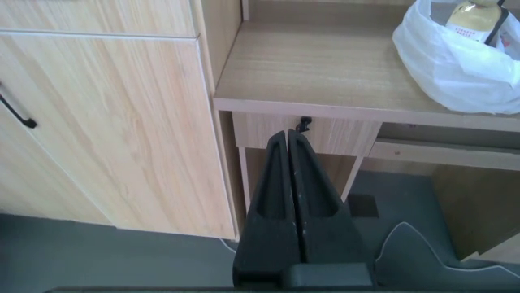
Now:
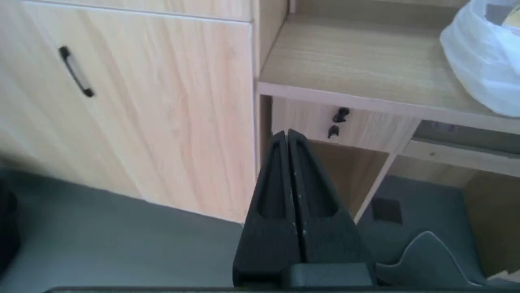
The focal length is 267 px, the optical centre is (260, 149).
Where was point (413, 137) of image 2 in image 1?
[377, 139]
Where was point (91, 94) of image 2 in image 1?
[33, 124]
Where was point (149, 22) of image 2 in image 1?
[86, 44]
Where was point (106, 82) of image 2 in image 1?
[49, 111]
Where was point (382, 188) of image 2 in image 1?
[356, 184]
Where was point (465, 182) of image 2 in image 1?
[433, 170]
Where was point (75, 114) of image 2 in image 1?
[19, 146]
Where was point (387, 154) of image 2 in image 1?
[355, 157]
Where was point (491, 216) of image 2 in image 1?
[459, 200]
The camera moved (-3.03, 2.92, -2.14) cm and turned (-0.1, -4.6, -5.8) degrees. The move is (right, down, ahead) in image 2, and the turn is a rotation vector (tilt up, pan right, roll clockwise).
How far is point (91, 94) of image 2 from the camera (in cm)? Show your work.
Same point in image 1: (33, 124)
Lens distortion: small
Corrected for the turn = (33, 124) rotated by (0.1, 4.6, 5.8) degrees = (71, 105)
Disparity in x = 71 - 91 = -20 px
Pixels from centre = 71 - 260 = -189 px
Depth = (focal length × move right - pixels from centre × move ahead) / disparity = (267 × (-3.03) - (-189) × (-2.14)) / (-20) = (-809.01 - 404.46) / (-20) = -1213.47 / (-20) = 60.7 cm
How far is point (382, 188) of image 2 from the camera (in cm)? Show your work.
Same point in image 1: (356, 184)
Lens distortion: small
Corrected for the turn = (356, 184) rotated by (0.1, 4.6, 5.8) degrees = (377, 196)
Disparity in y = 196 - 188 = 8 px, too small to triangulate
Depth by eye ≈ 113.1 cm
